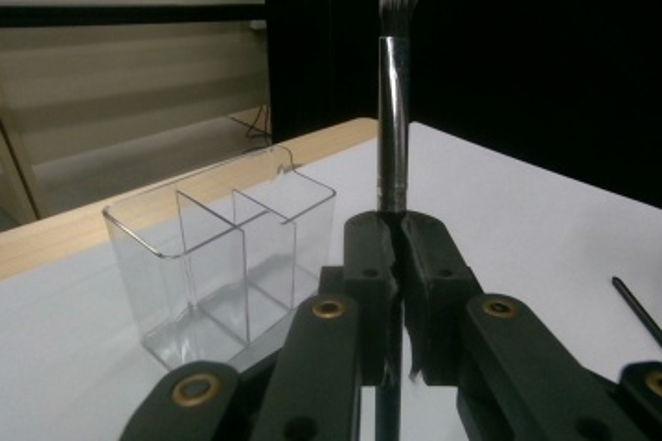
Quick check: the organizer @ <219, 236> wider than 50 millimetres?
yes
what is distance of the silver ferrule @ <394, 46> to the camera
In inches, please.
Looks like 3.8 inches.
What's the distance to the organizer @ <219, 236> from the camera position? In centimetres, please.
The depth is 19.5 centimetres.
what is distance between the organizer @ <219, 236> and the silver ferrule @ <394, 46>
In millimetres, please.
Best guess: 134 millimetres.
